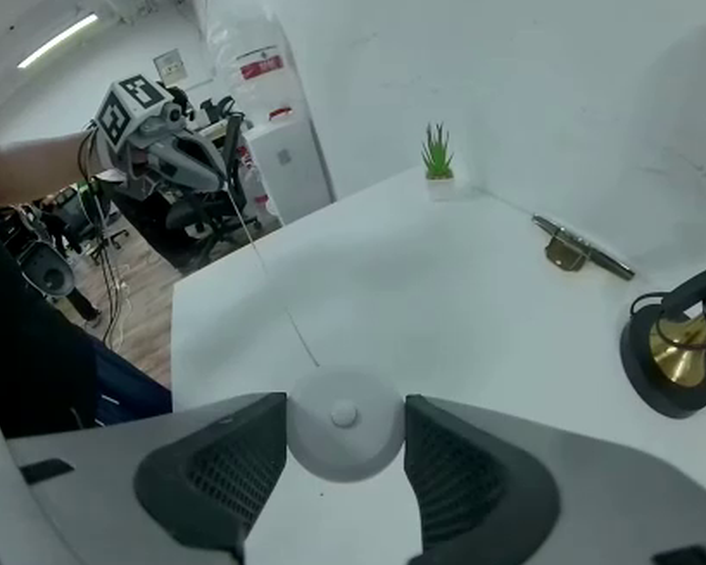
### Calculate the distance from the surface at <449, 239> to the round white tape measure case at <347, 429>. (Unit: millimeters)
approx 354mm

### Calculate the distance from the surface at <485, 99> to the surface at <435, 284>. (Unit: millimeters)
approx 318mm

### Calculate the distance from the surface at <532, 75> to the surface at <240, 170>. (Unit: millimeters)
approx 2204mm

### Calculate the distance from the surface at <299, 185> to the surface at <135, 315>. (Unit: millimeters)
approx 1825mm

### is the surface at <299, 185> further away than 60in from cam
Nope.

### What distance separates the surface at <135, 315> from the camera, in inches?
Looks like 71.4in.

